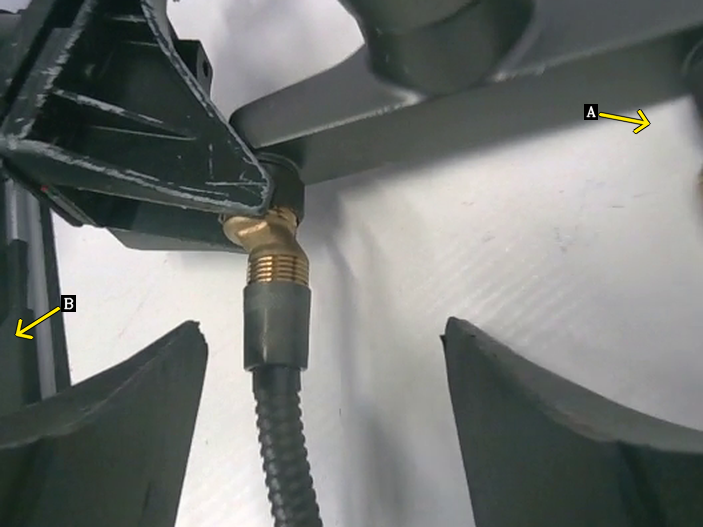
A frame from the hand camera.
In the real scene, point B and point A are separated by 33.8 centimetres, point to point.
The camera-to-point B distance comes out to 30.5 centimetres.
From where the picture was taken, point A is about 17.0 centimetres away.
